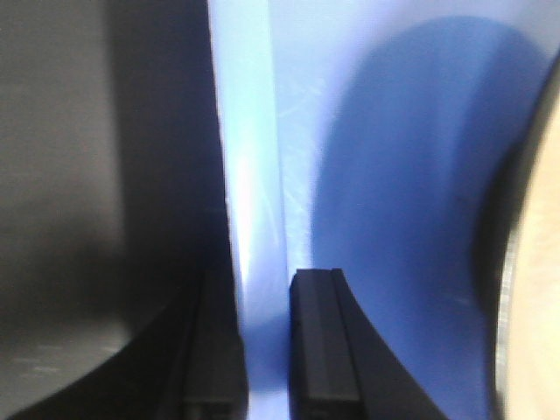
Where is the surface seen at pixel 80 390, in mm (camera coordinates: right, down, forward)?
(-27, 29, 62)

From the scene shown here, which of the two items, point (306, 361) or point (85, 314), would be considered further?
point (85, 314)

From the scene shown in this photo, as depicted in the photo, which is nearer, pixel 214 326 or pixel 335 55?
pixel 214 326

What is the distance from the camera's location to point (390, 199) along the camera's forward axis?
0.551 feet

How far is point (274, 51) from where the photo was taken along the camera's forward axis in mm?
152

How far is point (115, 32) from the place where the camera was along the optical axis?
13.7 centimetres

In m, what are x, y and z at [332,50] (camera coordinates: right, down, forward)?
(0.023, -0.051, 0.157)

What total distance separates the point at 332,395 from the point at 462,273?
127 millimetres

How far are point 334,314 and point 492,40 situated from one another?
5.75 inches

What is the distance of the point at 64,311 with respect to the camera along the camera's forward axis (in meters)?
0.135

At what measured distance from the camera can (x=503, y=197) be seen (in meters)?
0.177

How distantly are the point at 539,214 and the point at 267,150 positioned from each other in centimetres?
12.8

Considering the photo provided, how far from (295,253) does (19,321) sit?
9.0 cm

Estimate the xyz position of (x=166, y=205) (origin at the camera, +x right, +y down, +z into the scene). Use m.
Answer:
(-0.034, 0.005, 0.143)

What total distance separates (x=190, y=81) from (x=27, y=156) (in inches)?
2.15

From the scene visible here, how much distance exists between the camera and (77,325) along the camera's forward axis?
0.137 metres

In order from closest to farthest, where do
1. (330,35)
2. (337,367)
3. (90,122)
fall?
(337,367), (90,122), (330,35)

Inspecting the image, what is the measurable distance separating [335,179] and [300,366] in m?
0.093

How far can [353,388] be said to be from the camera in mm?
68

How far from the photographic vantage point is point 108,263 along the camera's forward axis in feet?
0.456

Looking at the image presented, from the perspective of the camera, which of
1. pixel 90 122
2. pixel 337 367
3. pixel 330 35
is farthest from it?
pixel 330 35

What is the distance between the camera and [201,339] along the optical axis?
79 millimetres

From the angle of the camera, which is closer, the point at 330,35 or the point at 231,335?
the point at 231,335
